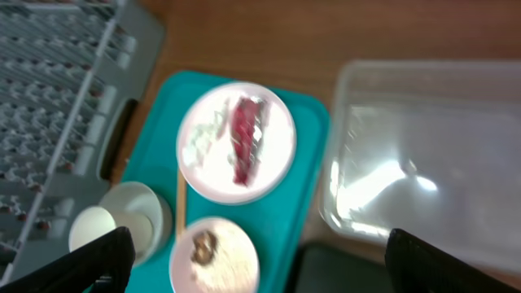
How far apart are the fingertips and the plate @ <208, 173>?
A. 32.5 cm
B. 12.9 cm
C. 20.5 cm
A
